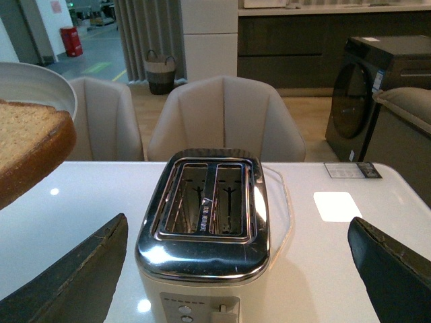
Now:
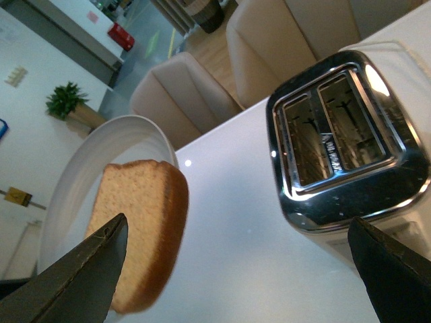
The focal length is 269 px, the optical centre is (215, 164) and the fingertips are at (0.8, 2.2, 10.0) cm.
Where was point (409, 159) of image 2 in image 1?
[257, 243]
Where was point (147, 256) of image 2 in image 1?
out of view
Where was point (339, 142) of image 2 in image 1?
[213, 214]
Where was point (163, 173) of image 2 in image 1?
[59, 119]
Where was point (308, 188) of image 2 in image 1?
[169, 235]
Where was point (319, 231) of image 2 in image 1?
[160, 276]
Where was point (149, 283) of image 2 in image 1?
out of view
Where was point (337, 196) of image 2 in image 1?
[191, 250]
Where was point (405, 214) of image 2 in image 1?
[233, 287]
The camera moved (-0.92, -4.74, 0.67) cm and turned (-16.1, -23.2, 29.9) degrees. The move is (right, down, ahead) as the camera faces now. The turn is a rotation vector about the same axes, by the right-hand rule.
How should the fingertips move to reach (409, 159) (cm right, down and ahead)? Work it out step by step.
In image 1: (257, 243)
Lens distortion: small
Corrected for the turn = (257, 243) rotated by (16.1, 23.2, -29.9) degrees = (397, 108)
Parallax in y = 108 - 159 = -51 px
Pixels from centre = 108 - 164 = -56 px
Depth = (focal length × move down - pixels from centre × move ahead) / parallax = (269 × (-4.74) - (-56) × 0.67) / (-51) = (-1275.06 - (-37.52)) / (-51) = -1237.54 / (-51) = 24.3 cm
Right of the camera ≈ 17.8 cm
Down from the camera ≈ -0.4 cm
Offset = (right, down, depth) - fingertips = (17.8, -0.4, 24.3) - (0.8, 2.2, 10.0) = (17.0, -2.6, 14.3) cm
Would closing now pinch that exact spot? no
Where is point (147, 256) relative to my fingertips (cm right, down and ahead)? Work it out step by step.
In image 1: out of view, so can't triangulate
Estimated depth ≈ 16.5 cm
Right of the camera = (x - centre x) × depth / focal length = (147 - 215) × 16.5 / 269 = -4.2 cm
Down from the camera = (y - centre y) × depth / focal length = (256 - 164) × 16.5 / 269 = 5.6 cm
Offset = (right, down, depth) - fingertips = (-4.2, 5.6, 16.5) - (0.8, 2.2, 10.0) = (-5.0, 3.4, 6.5) cm
Would closing now pinch that exact spot? no
